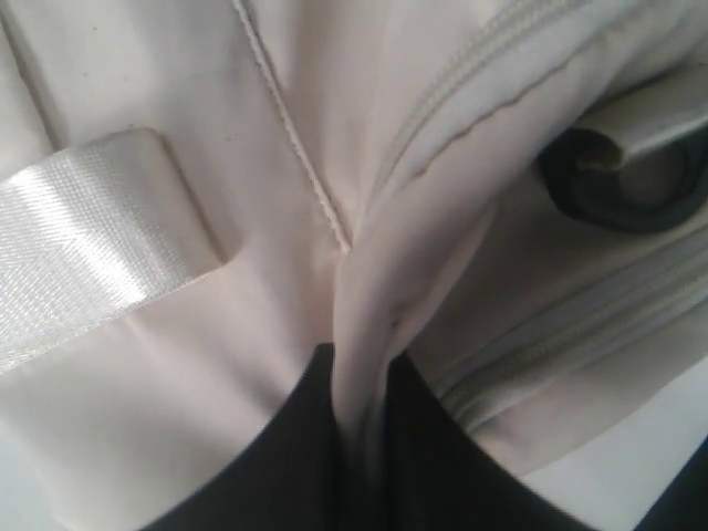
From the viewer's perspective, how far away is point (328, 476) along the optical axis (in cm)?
7.0

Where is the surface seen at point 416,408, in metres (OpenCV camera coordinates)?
(0.010, 0.027, 0.088)

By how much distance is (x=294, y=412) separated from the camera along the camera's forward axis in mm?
88

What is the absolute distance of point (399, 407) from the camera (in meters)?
0.09

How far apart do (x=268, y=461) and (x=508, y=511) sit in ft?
0.10

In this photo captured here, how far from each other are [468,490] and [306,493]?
20mm

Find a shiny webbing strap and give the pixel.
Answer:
[89,243]

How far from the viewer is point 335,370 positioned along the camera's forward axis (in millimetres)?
102

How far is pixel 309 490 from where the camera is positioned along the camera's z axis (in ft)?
0.22

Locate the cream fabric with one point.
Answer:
[361,331]

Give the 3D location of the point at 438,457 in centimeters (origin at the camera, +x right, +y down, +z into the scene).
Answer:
(1.2, 3.0, 7.5)

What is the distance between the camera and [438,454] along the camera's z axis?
0.08 metres

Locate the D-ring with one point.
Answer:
(615, 185)

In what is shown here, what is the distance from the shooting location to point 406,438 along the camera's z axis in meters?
0.08

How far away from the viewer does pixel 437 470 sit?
0.235 feet
